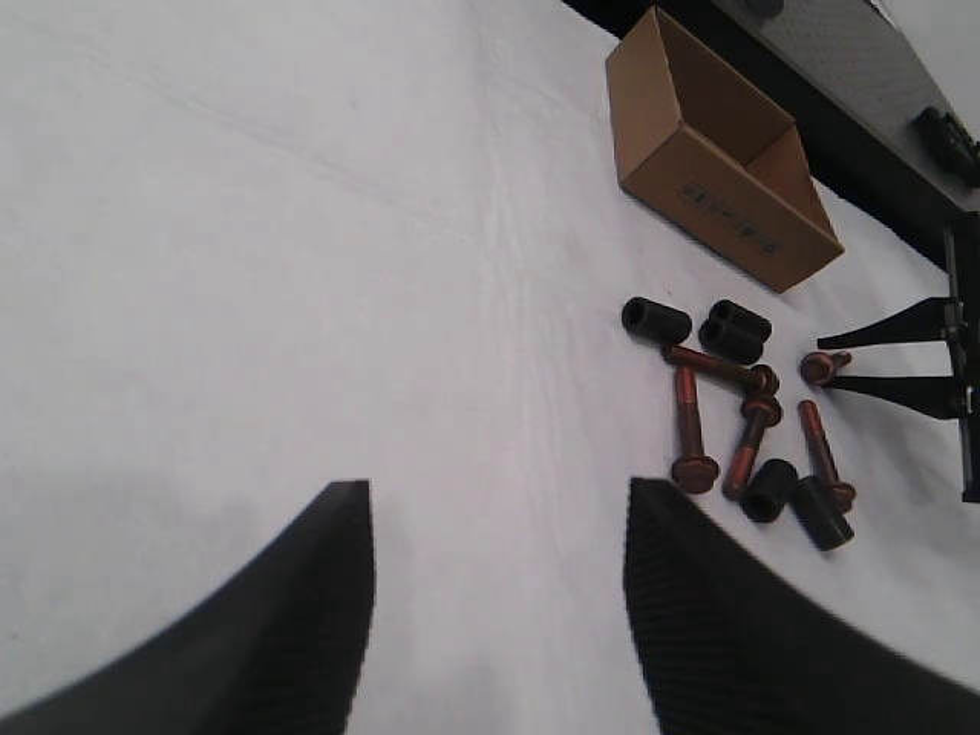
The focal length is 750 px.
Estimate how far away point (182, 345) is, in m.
0.225
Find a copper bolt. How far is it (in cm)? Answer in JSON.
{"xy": [821, 458], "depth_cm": 41.1}
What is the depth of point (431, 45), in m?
0.412
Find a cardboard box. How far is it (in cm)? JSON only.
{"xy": [709, 152], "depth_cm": 43.2}
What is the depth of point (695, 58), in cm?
54.2
